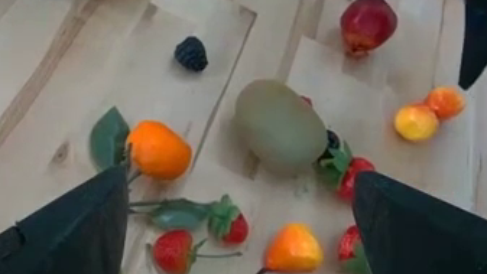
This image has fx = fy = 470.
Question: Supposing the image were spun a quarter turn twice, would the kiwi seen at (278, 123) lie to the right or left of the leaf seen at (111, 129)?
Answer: left

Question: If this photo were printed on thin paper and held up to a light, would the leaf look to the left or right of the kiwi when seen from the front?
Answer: left

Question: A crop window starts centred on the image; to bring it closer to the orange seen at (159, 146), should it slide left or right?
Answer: left

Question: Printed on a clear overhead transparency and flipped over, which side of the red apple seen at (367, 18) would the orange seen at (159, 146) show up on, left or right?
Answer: right

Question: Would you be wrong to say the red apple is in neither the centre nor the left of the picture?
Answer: no

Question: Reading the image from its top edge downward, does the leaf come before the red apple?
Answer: no

